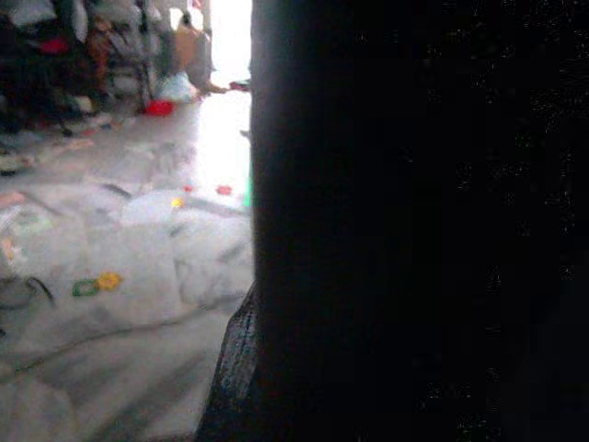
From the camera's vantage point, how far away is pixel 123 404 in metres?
0.89

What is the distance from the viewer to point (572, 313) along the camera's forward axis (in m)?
0.06

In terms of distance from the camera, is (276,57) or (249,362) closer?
(276,57)

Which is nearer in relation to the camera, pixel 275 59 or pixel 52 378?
pixel 275 59

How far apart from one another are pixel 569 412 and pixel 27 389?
1.15 metres

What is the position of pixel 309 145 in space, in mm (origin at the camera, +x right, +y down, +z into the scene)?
(2, -10, 52)

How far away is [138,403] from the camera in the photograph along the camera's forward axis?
2.943ft

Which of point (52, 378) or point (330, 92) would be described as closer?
point (330, 92)

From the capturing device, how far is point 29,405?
0.88 metres

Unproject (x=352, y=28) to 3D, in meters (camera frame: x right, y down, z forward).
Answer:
(0.007, -0.025, 0.049)

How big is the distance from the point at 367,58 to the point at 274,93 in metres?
0.01

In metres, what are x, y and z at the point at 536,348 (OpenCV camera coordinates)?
(0.041, 0.022, 0.064)

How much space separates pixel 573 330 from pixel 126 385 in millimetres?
1060

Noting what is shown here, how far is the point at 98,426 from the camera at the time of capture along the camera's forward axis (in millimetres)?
851

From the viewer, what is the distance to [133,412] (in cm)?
88.1

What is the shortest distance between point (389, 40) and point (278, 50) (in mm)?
15

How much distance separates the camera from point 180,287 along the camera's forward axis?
1.24 meters

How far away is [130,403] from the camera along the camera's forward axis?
2.938 feet

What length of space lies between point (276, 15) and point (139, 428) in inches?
39.90

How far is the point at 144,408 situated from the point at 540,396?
1.01 m

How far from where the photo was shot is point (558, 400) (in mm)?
66

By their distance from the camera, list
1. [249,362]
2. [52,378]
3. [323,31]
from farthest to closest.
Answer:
[52,378] → [249,362] → [323,31]

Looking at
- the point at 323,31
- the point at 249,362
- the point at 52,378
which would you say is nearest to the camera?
the point at 323,31
